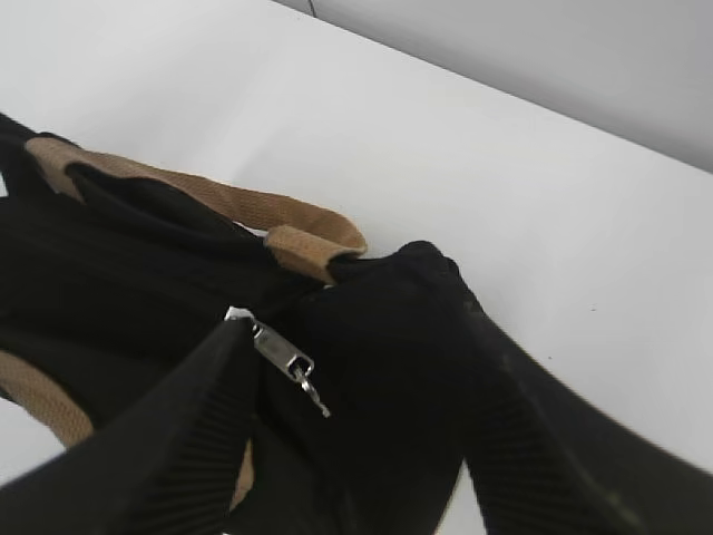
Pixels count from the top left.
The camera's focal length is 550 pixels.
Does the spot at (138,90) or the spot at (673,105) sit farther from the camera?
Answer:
the spot at (138,90)
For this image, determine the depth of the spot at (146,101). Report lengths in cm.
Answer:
50.4 cm
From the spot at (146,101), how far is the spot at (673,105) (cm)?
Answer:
42.3 cm
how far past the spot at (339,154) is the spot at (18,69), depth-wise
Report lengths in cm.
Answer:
16.2 cm
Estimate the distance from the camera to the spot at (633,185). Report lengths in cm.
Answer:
34.3 cm
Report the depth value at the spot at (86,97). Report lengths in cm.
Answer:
53.2 cm
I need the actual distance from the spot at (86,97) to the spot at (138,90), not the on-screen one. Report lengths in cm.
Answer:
6.2 cm
